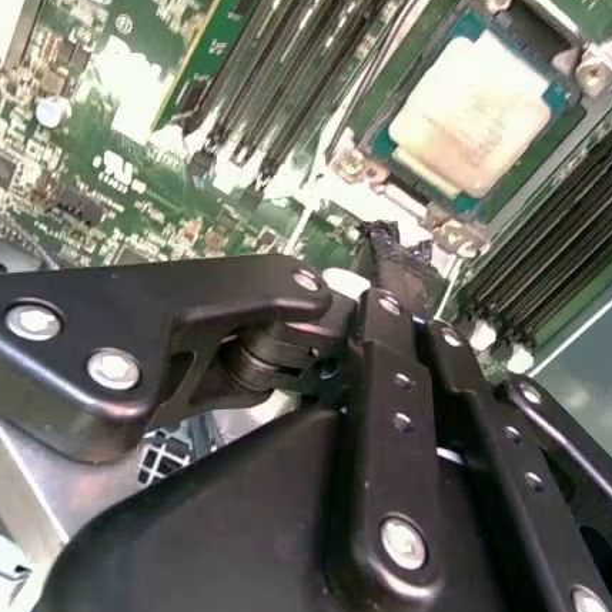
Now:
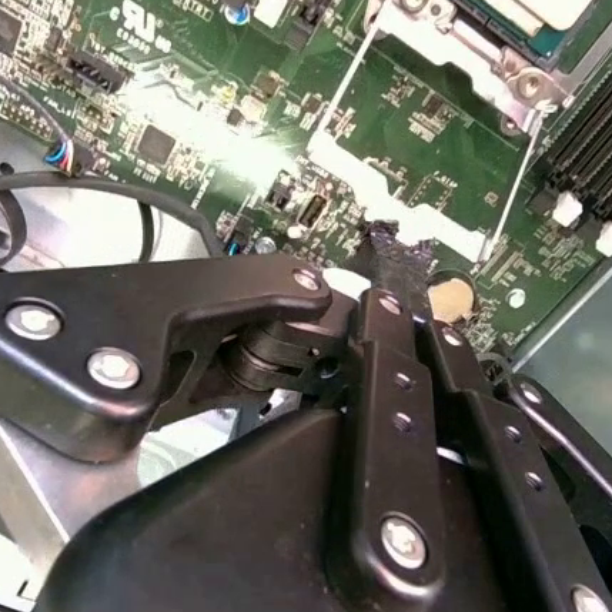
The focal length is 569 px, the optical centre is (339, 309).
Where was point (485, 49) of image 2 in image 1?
[413, 207]
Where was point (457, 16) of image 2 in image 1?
[389, 180]
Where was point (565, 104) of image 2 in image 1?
[483, 250]
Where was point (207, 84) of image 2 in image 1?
[176, 218]
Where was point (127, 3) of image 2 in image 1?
[108, 154]
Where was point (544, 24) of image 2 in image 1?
[461, 192]
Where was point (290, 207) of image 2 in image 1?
hidden
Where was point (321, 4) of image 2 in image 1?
[274, 166]
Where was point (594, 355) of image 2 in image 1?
hidden
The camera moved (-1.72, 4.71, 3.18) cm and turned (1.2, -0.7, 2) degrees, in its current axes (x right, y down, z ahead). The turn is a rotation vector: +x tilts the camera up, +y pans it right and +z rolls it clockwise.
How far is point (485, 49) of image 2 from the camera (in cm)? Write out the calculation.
Same point in image 1: (413, 207)
Lens distortion: small
Without the rotation = (413, 207) rotated by (-1.2, 0.7, -2) degrees = (416, 216)
Disparity in y = 216 - 49 = 167 px
Pixels from centre = 216 - 309 = -93 px
Depth = (focal length * move down - pixels from centre * move ahead) / disparity = (569 * 4.71 - (-93) * 3.18) / 167 = (2679.99 - (-295.74)) / 167 = 2975.73 / 167 = 17.8 cm
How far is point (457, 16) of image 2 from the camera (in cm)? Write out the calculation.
Same point in image 1: (389, 180)
Lens distortion: small
Without the rotation = (389, 180) rotated by (-1.2, 0.7, -2) degrees = (391, 191)
Disparity in y = 191 - 16 = 175 px
Pixels from centre = 191 - 309 = -118 px
Depth = (focal length * move down - pixels from centre * move ahead) / disparity = (569 * 4.71 - (-118) * 3.18) / 175 = (2679.99 - (-375.24)) / 175 = 3055.23 / 175 = 17.5 cm
